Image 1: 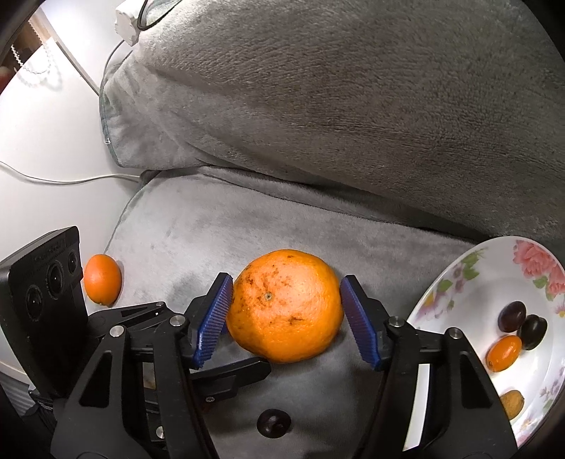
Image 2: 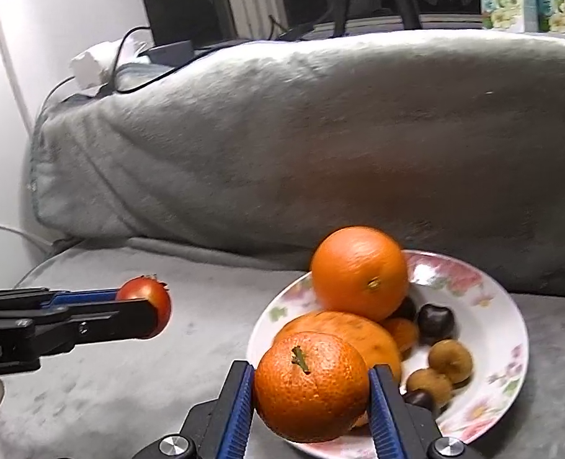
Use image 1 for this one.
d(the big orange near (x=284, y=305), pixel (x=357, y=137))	9.0 cm
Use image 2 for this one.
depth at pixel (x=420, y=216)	27.3 cm
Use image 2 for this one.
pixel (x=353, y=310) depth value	22.1 cm
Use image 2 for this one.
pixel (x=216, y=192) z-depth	34.2 cm
